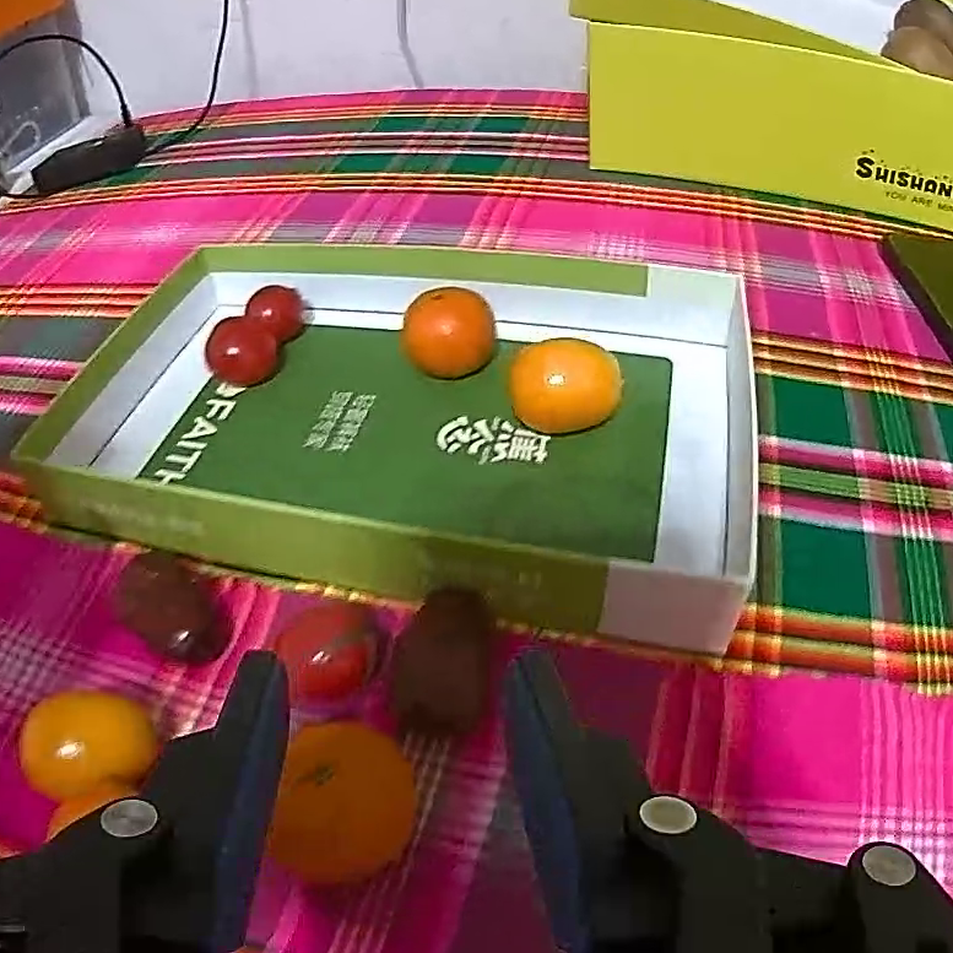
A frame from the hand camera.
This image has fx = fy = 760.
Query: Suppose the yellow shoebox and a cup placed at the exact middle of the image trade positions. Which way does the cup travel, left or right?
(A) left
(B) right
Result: (B) right
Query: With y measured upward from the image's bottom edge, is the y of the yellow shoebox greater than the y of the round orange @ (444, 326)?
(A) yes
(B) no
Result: (A) yes
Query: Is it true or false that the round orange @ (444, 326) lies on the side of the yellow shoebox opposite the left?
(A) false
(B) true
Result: (A) false
